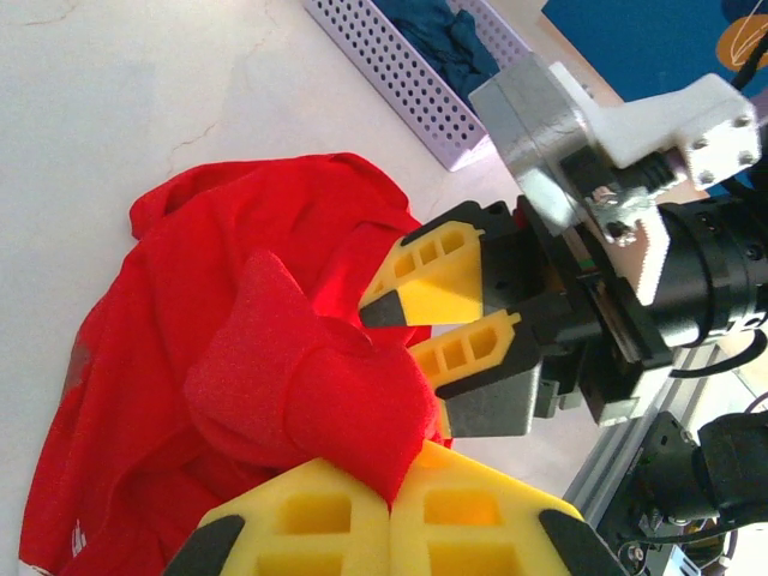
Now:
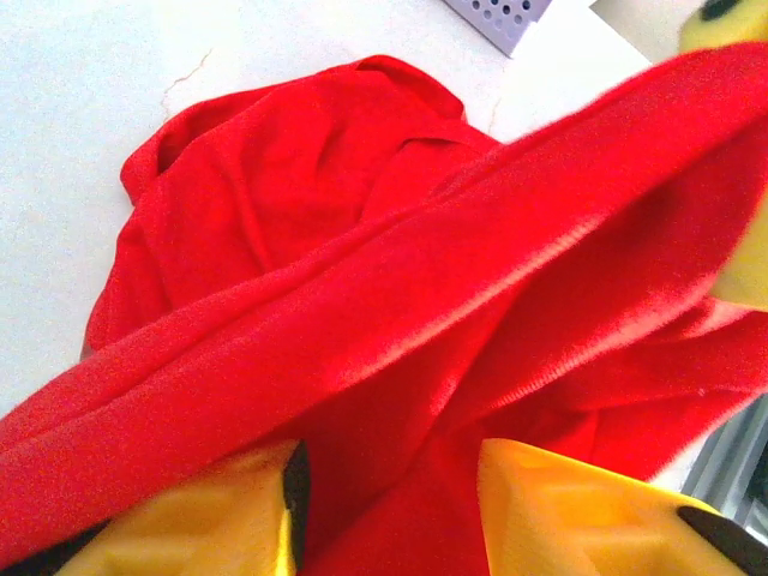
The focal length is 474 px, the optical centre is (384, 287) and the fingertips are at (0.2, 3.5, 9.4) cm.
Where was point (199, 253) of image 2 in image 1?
[190, 282]
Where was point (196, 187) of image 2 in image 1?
[195, 231]
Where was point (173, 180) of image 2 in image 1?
[178, 222]
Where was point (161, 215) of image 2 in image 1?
[164, 247]
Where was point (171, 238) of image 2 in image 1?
[169, 266]
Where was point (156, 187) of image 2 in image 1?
[163, 225]
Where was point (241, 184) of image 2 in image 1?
[232, 235]
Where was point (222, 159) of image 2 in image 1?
[219, 213]
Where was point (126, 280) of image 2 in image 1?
[126, 293]
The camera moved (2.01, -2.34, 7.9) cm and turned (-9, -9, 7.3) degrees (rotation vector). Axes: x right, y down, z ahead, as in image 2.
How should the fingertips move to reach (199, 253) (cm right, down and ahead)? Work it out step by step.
In image 1: (190, 282)
Lens distortion: small
Corrected for the turn = (190, 282) rotated by (9, 9, -7.3) degrees = (267, 228)
Disparity in x = 267 − 199 = 68 px
Pixels from centre = 267 − 384 = -117 px
Depth = (focal length × move right − pixels from centre × move ahead) ÷ disparity = (474 × 2.01 − (-117) × 7.9) ÷ 68 = (952.74 − (-924.3)) ÷ 68 = 1877.04 ÷ 68 = 27.6 cm
Right of the camera = (x − centre x) × depth ÷ focal length = (199 − 384) × 27.6 ÷ 474 = -10.8 cm
Down from the camera = (y − centre y) × depth ÷ focal length = (253 − 287) × 27.6 ÷ 474 = -2.0 cm
Offset = (right, down, depth) − fingertips = (-10.8, -2.0, 27.6) − (0.2, 3.5, 9.4) = (-11.0, -5.5, 18.2) cm
Between the fingers? no
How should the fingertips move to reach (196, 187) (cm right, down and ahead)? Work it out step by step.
In image 1: (195, 231)
Lens distortion: small
Corrected for the turn = (195, 231) rotated by (9, 9, -7.3) degrees = (263, 178)
Disparity in x = 263 − 196 = 67 px
Pixels from centre = 263 − 384 = -121 px
Depth = (focal length × move right − pixels from centre × move ahead) ÷ disparity = (474 × 2.01 − (-121) × 7.9) ÷ 67 = (952.74 − (-955.9)) ÷ 67 = 1908.64 ÷ 67 = 28.5 cm
Right of the camera = (x − centre x) × depth ÷ focal length = (196 − 384) × 28.5 ÷ 474 = -11.3 cm
Down from the camera = (y − centre y) × depth ÷ focal length = (187 − 287) × 28.5 ÷ 474 = -6.0 cm
Offset = (right, down, depth) − fingertips = (-11.3, -6.0, 28.5) − (0.2, 3.5, 9.4) = (-11.5, -9.5, 19.1) cm
Between the fingers? no
